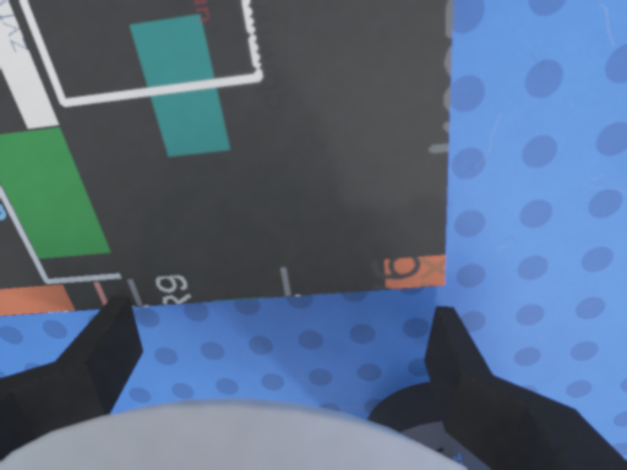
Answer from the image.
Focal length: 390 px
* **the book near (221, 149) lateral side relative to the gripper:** left
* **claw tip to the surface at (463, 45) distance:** 3 in
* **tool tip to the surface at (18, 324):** 3 in
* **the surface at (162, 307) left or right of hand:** left
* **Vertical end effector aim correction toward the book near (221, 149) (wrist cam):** up
